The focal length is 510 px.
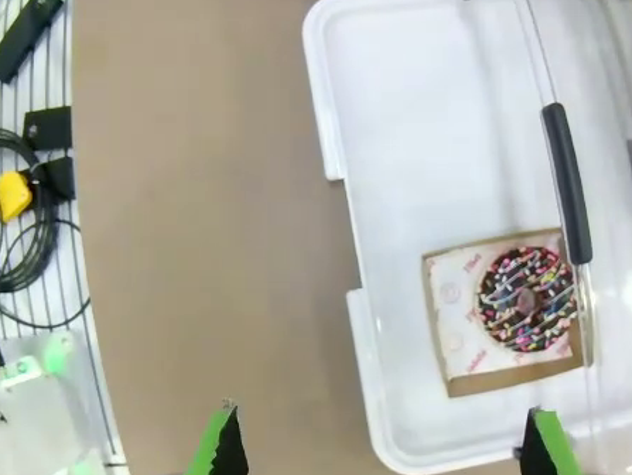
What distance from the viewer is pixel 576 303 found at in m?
0.407

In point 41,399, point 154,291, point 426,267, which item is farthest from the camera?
point 41,399

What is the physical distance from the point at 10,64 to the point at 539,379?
801mm

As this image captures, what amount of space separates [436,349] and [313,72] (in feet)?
0.892

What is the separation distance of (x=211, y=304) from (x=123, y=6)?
0.335 meters

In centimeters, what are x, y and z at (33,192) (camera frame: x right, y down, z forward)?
(-38.7, -6.7, 62.9)

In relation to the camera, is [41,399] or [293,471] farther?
[41,399]

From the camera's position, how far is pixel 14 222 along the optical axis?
25.10 inches

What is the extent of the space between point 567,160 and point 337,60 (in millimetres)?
265

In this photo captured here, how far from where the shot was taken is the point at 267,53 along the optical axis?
478mm

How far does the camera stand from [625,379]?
1.394 feet

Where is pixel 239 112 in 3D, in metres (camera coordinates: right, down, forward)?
(-0.073, -0.120, 0.477)

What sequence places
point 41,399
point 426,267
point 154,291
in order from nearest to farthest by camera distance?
point 426,267
point 154,291
point 41,399

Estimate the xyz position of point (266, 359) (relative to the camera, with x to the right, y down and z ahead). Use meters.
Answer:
(-0.047, 0.112, 0.463)

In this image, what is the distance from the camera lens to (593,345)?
0.421 meters

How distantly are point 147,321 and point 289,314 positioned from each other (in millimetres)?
140

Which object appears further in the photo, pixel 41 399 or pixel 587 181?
pixel 41 399

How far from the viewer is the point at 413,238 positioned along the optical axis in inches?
17.73

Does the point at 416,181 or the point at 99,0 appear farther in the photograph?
the point at 99,0

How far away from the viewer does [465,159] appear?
44.9 cm

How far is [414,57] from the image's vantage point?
45.5cm

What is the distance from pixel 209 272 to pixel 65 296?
0.293m

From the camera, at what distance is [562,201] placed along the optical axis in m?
0.260
